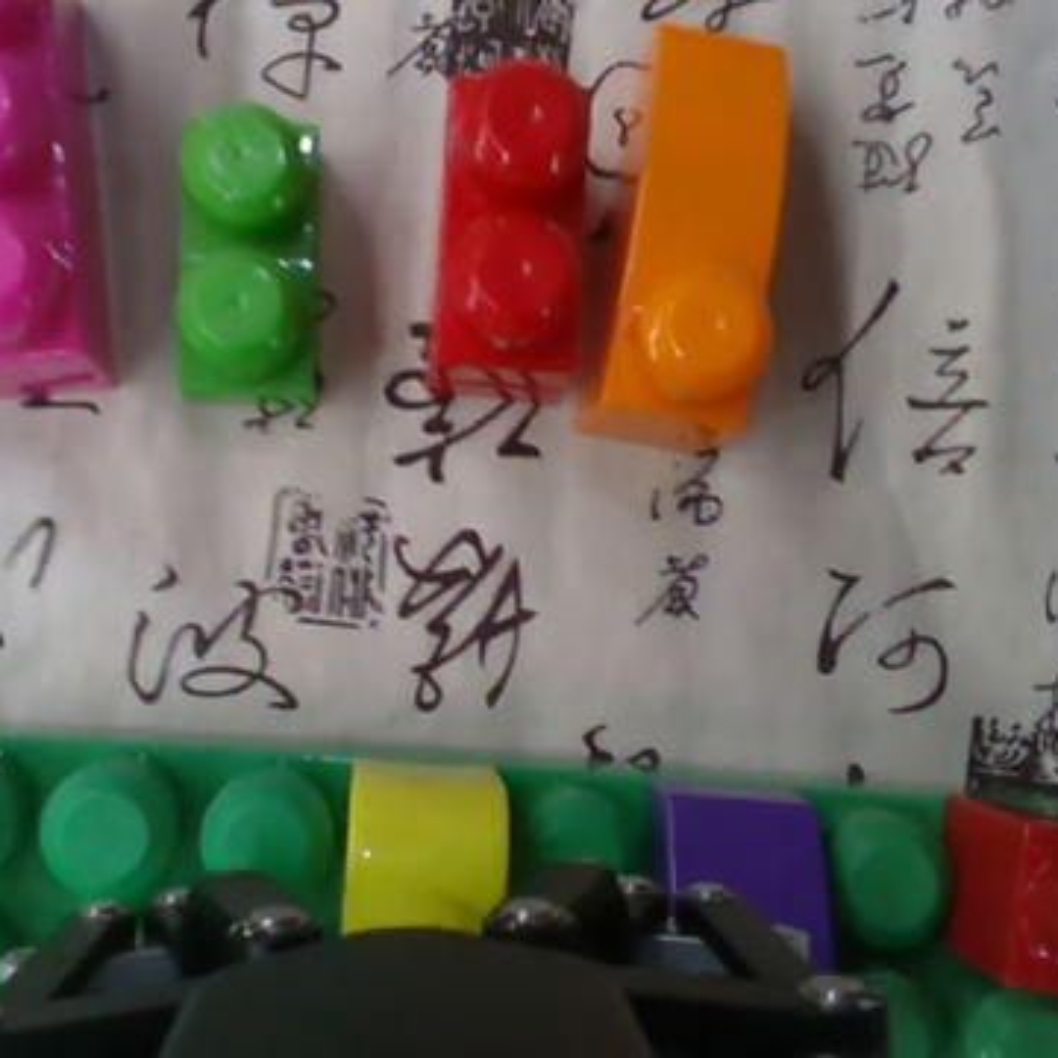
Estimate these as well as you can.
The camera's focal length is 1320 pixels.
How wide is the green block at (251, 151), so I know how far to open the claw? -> Roughly 3.0 centimetres.
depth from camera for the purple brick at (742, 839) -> Roughly 26.6 centimetres.
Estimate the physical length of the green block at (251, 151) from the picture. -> Roughly 6.2 centimetres.
